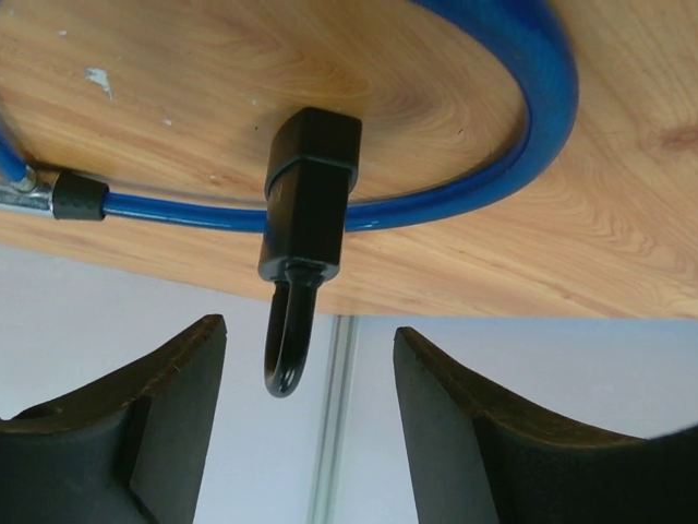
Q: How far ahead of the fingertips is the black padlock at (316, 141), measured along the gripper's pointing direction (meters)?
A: 0.037
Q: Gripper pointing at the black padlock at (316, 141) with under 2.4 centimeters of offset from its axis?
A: No.
